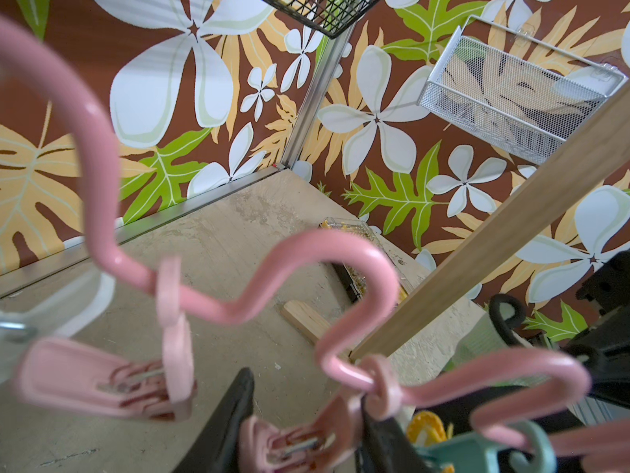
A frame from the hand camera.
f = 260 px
Operator: Checking: how far is the spot at pixel (314, 39) from the spot at pixel (462, 277)? Measure in inches.
Robot: 19.7 in
Operator: I want to know how far the spot at pixel (75, 452) is from the camera. Measure in inches.
Robot: 7.1 in
Operator: The spot at pixel (462, 277) is it farther from camera than the spot at pixel (314, 39)? Return a boolean.
Robot: false
Operator: Tell me how far into the scene the spot at pixel (271, 362) sits, measured from the camera. Measure in inches.
Robot: 11.5 in
Operator: How far off is the spot at pixel (143, 154) from whoever took this picture? Measure in inches.
Robot: 12.3 in
Operator: How far does the spot at pixel (578, 382) lie from the point of view of this shot? Measure in inches.
Robot: 3.1 in
